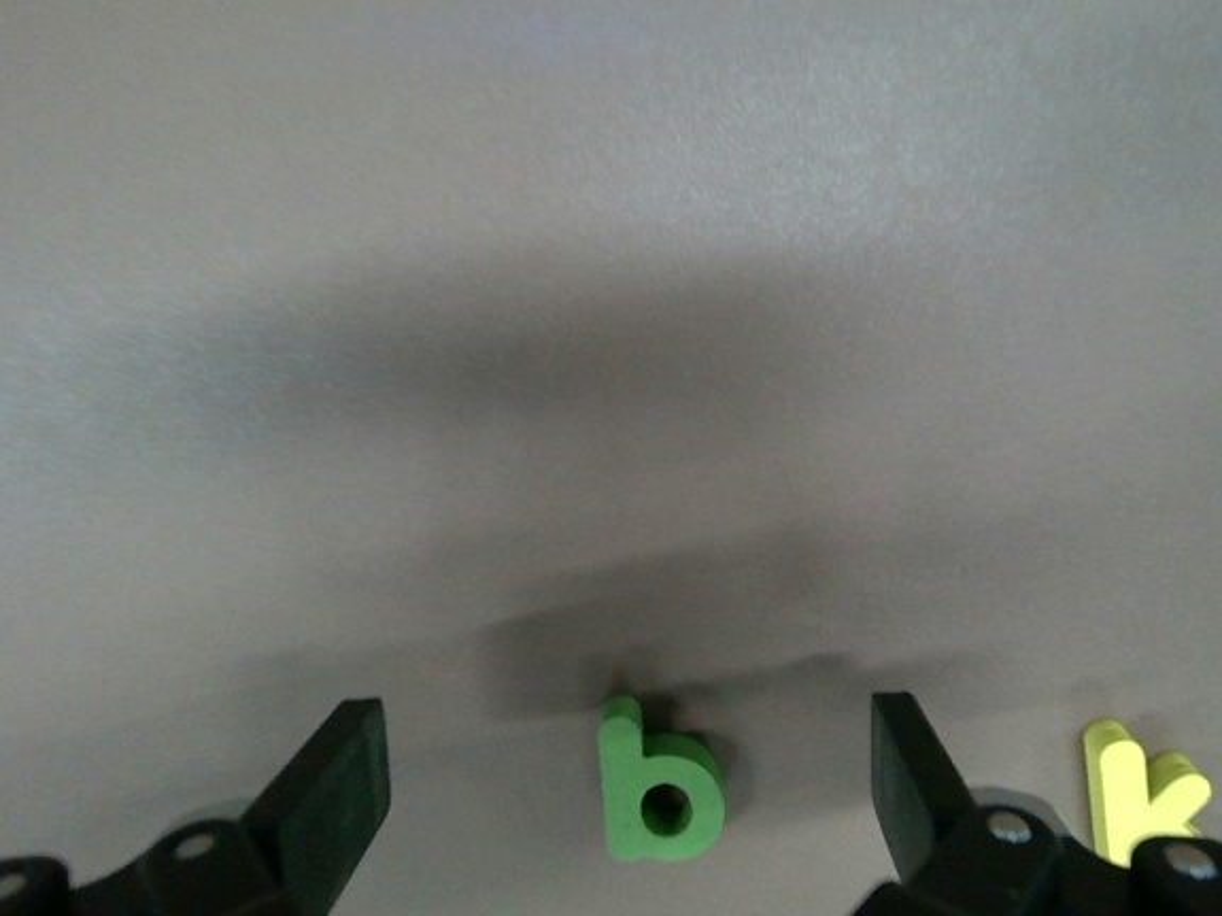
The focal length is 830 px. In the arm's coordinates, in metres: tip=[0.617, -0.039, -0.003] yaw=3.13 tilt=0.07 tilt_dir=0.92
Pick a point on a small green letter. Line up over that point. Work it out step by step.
Small green letter: at (664, 783)
Spot straight below the gripper: (630, 708)
Error right in the picture ≈ 0.006 m
Error up in the picture ≈ -0.019 m
Picture right, in the arm's axes = (cos(yaw), sin(yaw)) = (cos(3.13), sin(3.13)) = (-1.000, 0.012)
Picture up, in the arm's axes = (-sin(yaw), cos(yaw)) = (-0.012, -1.000)
Move = error right × picture right + error up × picture up = 0.006 × (-1.000, 0.012) + (-0.019) × (-0.012, -1.000) = (-0.006, 0.019) m
Target = tip + move = (0.617, -0.039) + (-0.006, 0.019) = (0.611, -0.020) m
Distance to move = √((-0.006)² + 0.019²) = 0.01992 m
Already lined up (within 0.02 m)? 0.01992 < 0.02, so yes
